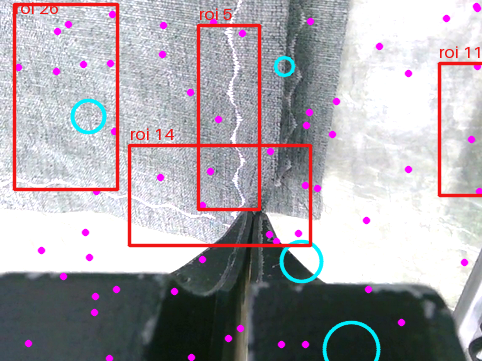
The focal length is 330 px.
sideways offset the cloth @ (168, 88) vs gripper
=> left: 1.6 in
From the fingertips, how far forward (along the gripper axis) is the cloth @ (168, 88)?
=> 2.0 in
